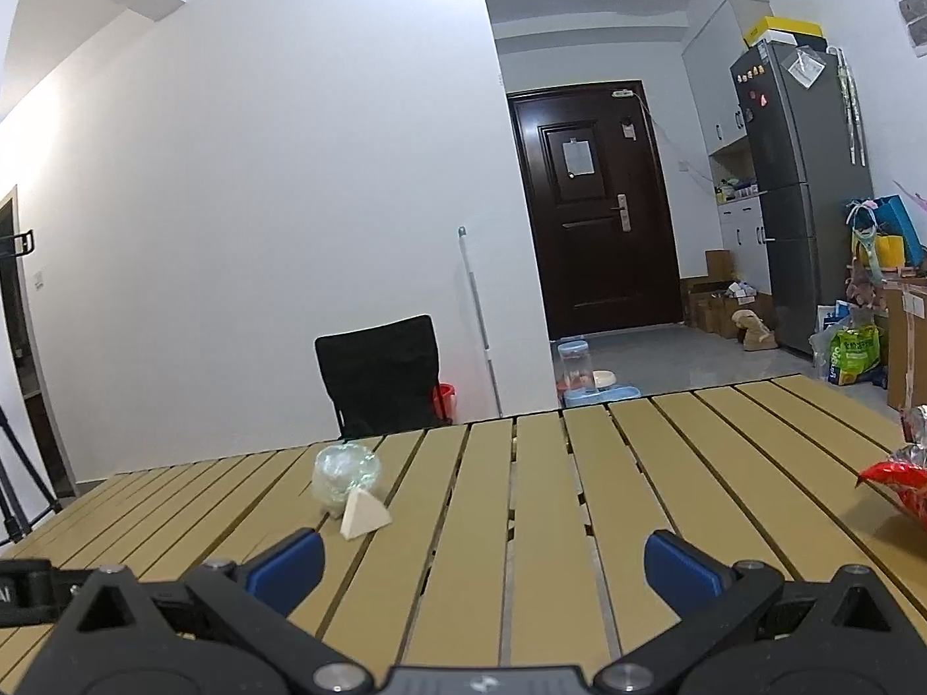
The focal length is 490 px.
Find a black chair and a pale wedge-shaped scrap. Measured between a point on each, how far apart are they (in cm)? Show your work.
Black chair: at (383, 374), depth ≈ 136.7 cm
Pale wedge-shaped scrap: at (363, 514), depth ≈ 40.2 cm
Difference across the image ≈ 27.9 cm
Depth difference = 136.7 - 40.2 = 96.5 cm
Distance = √(difference across the image² + depth difference²) = √(27.9² + 96.5²) = 100.5 cm
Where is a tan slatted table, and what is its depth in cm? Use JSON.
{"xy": [617, 470], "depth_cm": 43.9}
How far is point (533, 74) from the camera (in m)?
3.422
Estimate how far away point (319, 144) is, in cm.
162.6
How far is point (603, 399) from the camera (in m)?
1.852
